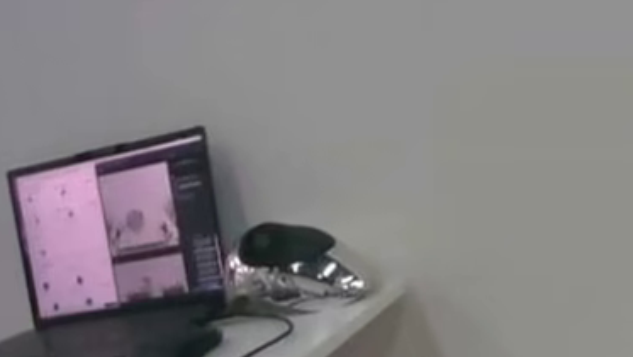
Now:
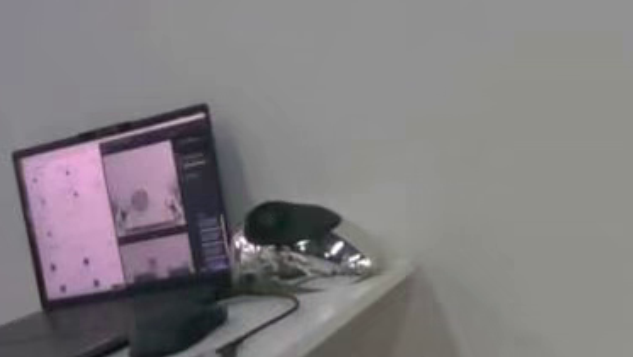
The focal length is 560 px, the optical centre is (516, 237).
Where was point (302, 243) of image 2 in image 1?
[296, 265]
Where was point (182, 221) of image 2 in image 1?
[176, 242]
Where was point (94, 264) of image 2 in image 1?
[87, 283]
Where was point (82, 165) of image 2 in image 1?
[77, 185]
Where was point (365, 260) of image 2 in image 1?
[358, 282]
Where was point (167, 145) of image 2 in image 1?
[162, 166]
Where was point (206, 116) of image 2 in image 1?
[202, 138]
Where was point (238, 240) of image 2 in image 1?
[232, 261]
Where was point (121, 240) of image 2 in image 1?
[115, 259]
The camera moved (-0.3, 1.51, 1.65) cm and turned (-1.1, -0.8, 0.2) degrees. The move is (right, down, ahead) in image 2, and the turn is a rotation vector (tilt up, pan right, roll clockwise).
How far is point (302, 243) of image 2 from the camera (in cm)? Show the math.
Same point in image 1: (296, 265)
Lens distortion: small
Without the rotation = (296, 265) rotated by (1.1, 0.8, -0.2) degrees = (305, 255)
Disparity in y = 255 - 243 = 12 px
Pixels from centre = 255 - 237 = 18 px
Depth = (focal length * move down - pixels from centre * move ahead) / disparity = (560 * 1.51 - 18 * 1.65) / 12 = (845.6 - 29.7) / 12 = 815.9 / 12 = 68.0 cm
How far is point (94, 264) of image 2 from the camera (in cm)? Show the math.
Same point in image 1: (87, 283)
Lens distortion: too large to triangulate
Estimated depth ~ 79.5 cm
